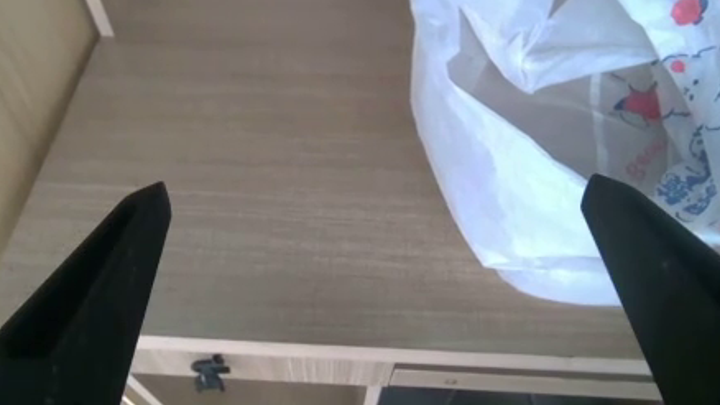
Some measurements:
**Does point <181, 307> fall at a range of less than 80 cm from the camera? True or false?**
True.

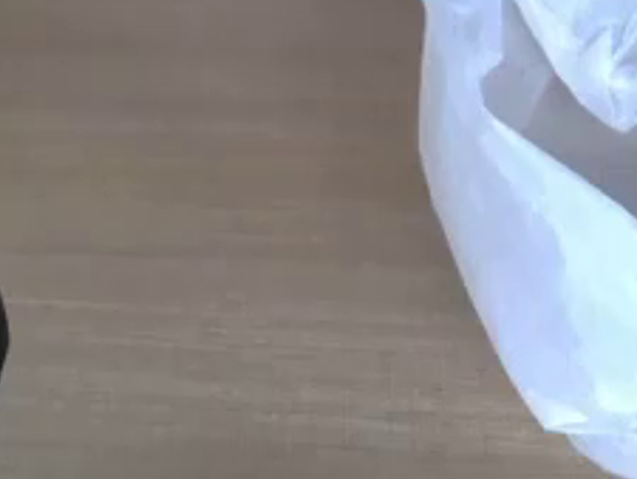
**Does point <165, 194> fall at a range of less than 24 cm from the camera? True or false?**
False.

